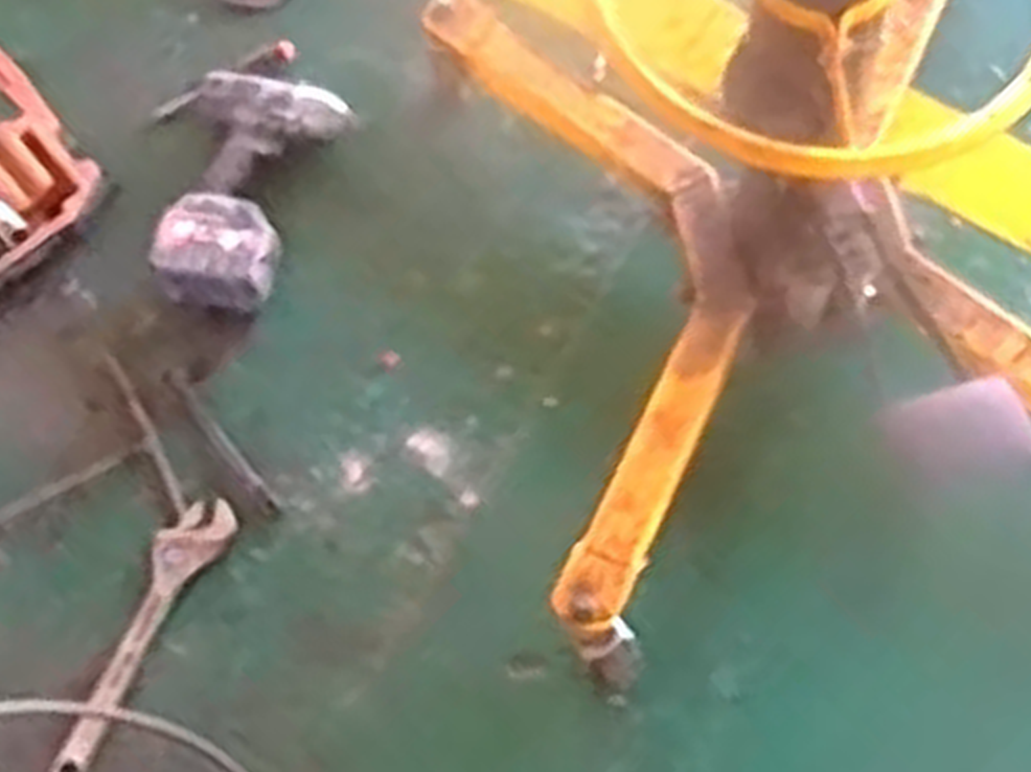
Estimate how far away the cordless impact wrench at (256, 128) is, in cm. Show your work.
Opposite edges: (282, 70), (170, 299)
Actual size across the view ≈ 26.5 cm
Size in the image = sqrt((282 - 170)^2 + (299 - 70)^2) = 255 px
Focal length ≈ 1500 px
Distance = focal length * actual size / size in the image = 1500 * 26.5 / 255 = 155.9 cm
